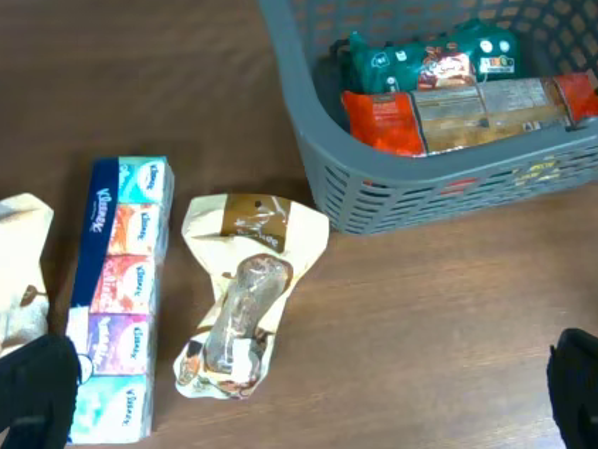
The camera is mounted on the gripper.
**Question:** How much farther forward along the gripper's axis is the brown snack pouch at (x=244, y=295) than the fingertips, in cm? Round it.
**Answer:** 29 centimeters.

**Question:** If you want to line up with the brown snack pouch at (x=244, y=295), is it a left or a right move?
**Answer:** Left.

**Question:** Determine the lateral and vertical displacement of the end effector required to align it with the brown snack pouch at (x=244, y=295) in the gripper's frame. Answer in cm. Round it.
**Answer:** Left by 8 centimeters and down by 21 centimeters.

